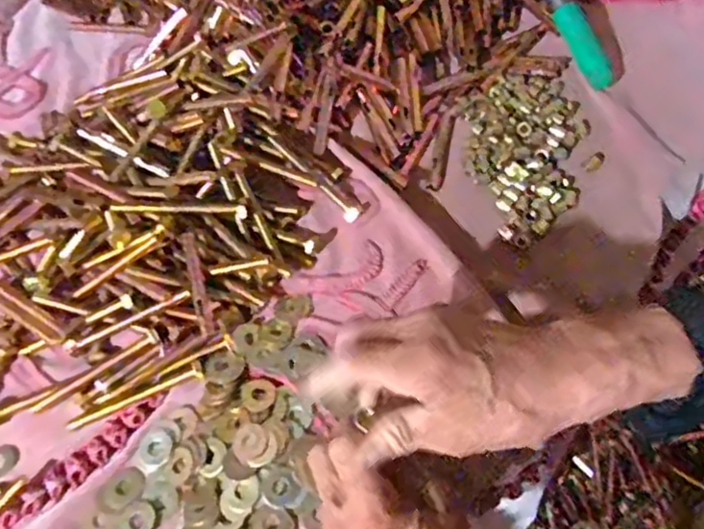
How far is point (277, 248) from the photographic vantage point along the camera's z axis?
561 millimetres

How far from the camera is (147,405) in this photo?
52.9 centimetres

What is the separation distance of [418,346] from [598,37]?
418 millimetres

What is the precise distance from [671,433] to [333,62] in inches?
22.67

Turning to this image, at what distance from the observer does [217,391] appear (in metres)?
0.522

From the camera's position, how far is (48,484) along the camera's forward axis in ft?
1.680

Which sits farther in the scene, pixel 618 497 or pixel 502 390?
pixel 618 497

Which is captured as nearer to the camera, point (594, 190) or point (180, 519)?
point (180, 519)

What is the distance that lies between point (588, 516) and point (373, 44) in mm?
550

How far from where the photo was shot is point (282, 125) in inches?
23.05

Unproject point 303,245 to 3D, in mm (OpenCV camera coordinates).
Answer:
(-38, -19, 553)

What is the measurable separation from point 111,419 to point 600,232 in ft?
1.331

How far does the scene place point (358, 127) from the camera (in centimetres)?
60.1

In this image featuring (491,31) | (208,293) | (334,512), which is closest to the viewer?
(334,512)

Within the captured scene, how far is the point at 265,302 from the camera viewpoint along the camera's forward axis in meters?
0.546

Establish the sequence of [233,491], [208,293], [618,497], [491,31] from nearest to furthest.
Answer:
1. [233,491]
2. [208,293]
3. [491,31]
4. [618,497]

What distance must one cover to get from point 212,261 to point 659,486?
1.806ft

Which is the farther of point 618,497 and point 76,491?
point 618,497

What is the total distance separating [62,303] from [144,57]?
0.273 metres

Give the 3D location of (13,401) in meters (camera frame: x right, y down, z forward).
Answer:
(-0.254, 0.099, 0.550)

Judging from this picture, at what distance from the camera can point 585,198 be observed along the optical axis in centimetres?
54.5

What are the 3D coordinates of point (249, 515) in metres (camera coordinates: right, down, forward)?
(-0.067, 0.166, 0.487)

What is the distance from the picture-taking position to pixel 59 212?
60.0 cm
